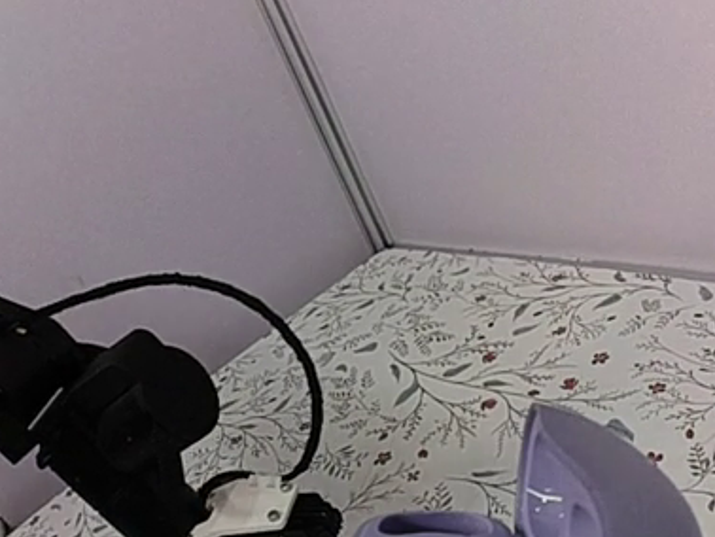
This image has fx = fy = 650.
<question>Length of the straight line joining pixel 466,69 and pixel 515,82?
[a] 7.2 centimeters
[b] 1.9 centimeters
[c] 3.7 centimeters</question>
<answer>a</answer>
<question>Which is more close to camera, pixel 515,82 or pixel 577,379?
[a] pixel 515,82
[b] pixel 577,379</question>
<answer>b</answer>
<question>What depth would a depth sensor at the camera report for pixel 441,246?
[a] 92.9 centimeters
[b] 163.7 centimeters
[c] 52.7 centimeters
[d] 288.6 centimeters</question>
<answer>a</answer>
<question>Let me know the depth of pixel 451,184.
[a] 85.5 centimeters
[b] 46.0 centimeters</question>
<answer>a</answer>
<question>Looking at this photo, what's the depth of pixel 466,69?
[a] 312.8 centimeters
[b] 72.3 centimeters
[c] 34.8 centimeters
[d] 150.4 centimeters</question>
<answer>b</answer>
